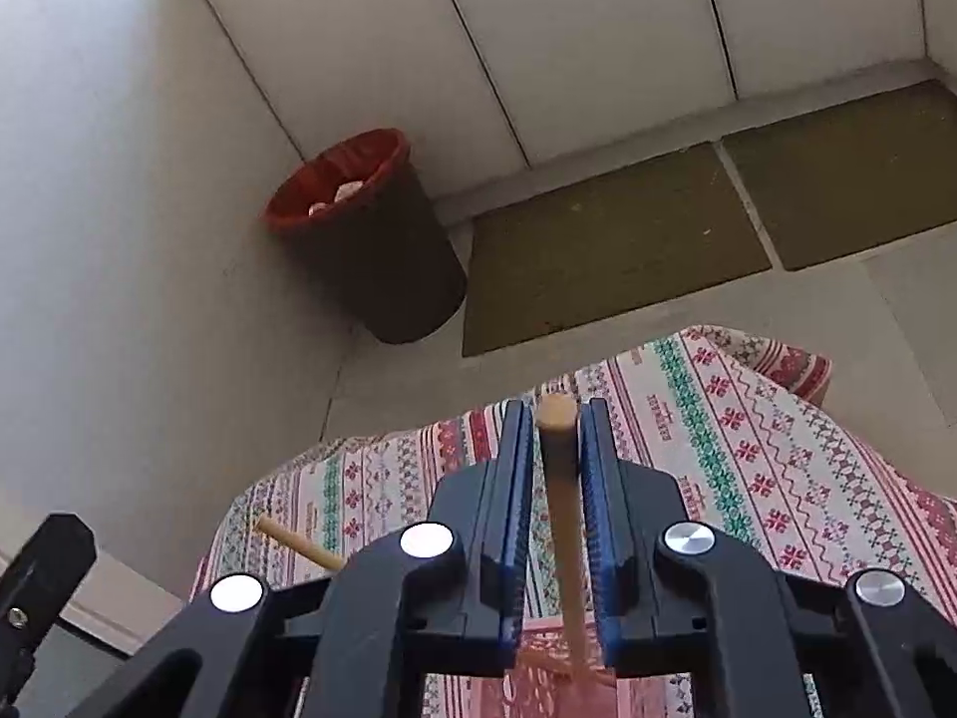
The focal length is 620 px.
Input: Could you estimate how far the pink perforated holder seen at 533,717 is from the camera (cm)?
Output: around 27.0 cm
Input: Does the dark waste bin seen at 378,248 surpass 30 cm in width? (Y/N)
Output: N
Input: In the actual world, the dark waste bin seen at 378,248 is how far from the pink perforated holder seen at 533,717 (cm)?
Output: around 74.1 cm
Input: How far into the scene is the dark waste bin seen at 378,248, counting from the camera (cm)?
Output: around 90.7 cm
